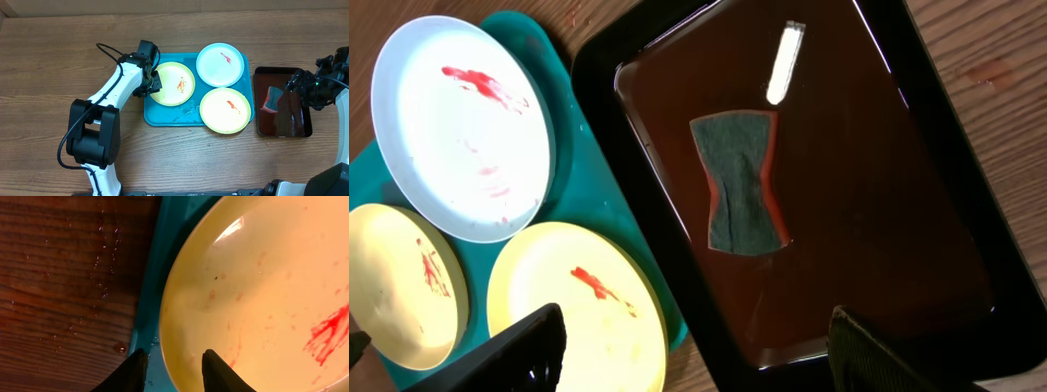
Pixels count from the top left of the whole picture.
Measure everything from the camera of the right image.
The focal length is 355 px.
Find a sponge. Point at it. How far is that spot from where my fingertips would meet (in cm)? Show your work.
Where the fingertips would meet: at (694, 324), depth ≈ 9.5 cm
Sponge: at (738, 182), depth ≈ 22.1 cm
Ahead = object depth − fingertip depth = 22.1 − 9.5 = 12.6 cm
Right of the fingertips ≈ 2.8 cm
Down from the fingertips ≈ -4.2 cm
Total distance = √(ahead² + right² + down²) = √(12.6² + 2.8² + (-4.2)²) = 13.6 cm
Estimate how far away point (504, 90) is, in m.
0.285
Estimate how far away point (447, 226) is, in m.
0.326
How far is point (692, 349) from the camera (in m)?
0.287
